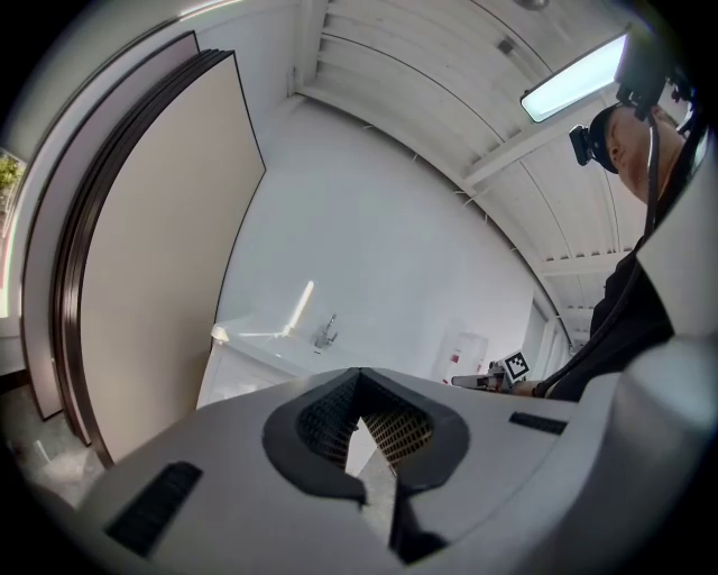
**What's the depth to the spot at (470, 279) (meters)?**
roughly 1.641 m

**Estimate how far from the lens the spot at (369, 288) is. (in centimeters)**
roughly 130.9 cm

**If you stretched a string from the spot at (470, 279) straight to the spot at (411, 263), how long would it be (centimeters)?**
roughly 78.9 cm

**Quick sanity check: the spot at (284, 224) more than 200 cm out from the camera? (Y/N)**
N

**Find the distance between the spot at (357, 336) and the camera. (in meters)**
roughly 1.269 m

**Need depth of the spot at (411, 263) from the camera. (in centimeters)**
roughly 142.5 cm

